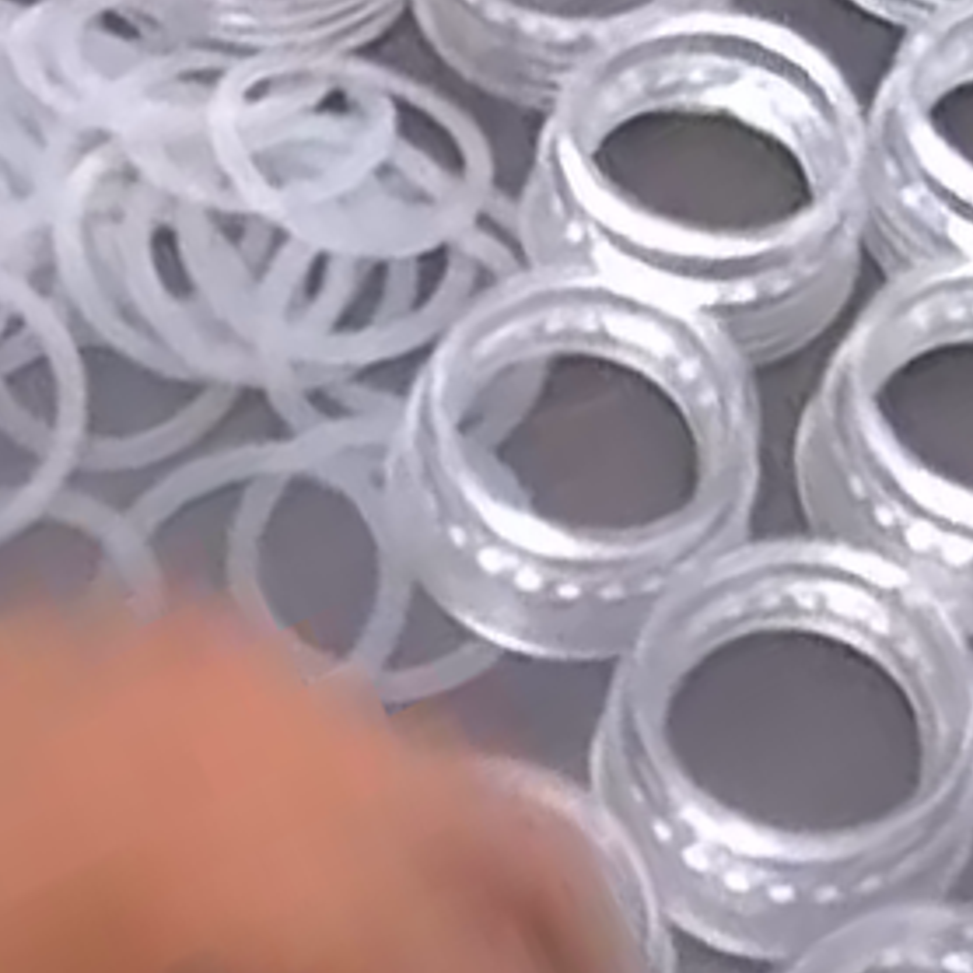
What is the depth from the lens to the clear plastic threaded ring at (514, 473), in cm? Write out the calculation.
Edges: (561, 267), (561, 664)
Physical span across the view ≈ 7.0 cm
Apparent span = 664 - 267 = 397 px
Focal length ≈ 2380 px
Distance = focal length * physical span / apparent span = 2380 * 7.0 / 397 = 42.0 cm
